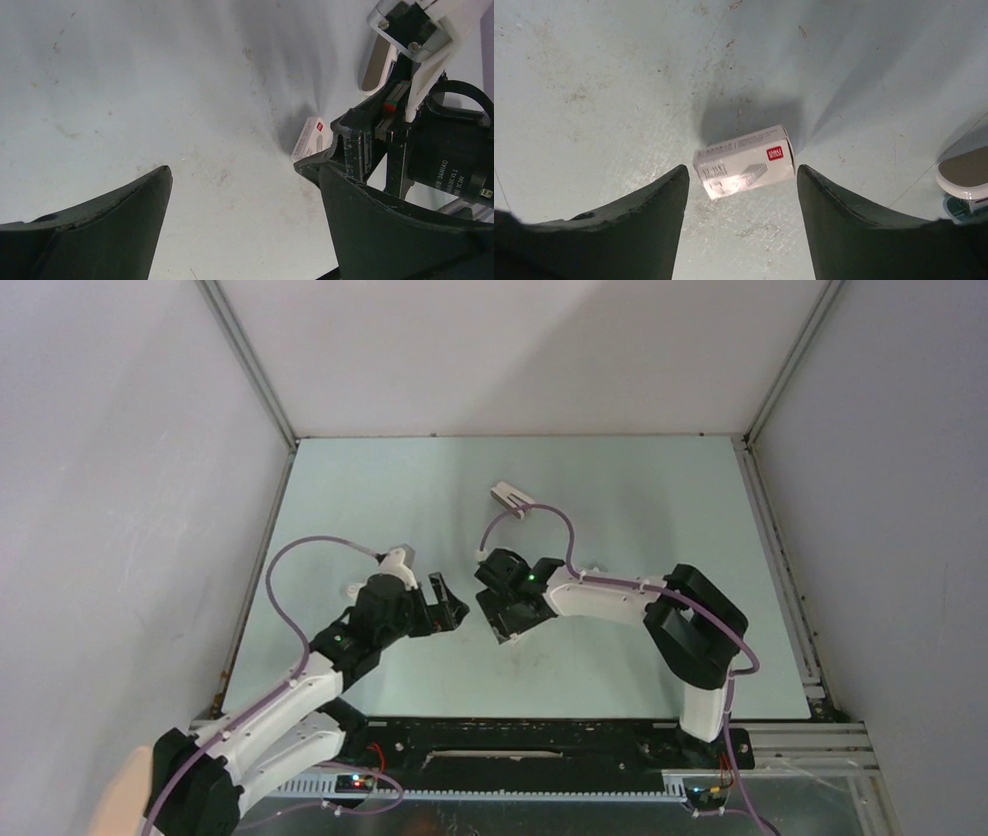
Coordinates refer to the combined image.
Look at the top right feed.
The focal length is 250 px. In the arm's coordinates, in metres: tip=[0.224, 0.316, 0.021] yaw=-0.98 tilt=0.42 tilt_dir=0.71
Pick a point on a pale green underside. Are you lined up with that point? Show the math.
Pale green underside: at (956, 206)
Spot straight below the gripper: (741, 170)
Offset right in the picture ≈ 0.144 m
Offset up in the picture ≈ -0.034 m
Picture right, in the arm's axes = (cos(yaw), sin(yaw)) = (cos(-0.98), sin(-0.98)) = (0.557, -0.830)
Picture up, in the arm's axes = (-sin(yaw), cos(yaw)) = (0.830, 0.557)
Move = offset right · picture right + offset up · picture up = 0.144 · (0.557, -0.830) + (-0.034) · (0.830, 0.557) = (0.052, -0.138) m
Goal = tip + move = (0.224, 0.316) + (0.052, -0.138) = (0.276, 0.178) m
Length of the move = √(0.052² + (-0.138)²) = 0.147 m
Lined up (within 0.02 m)? 0.147 ≥ 0.02, so no
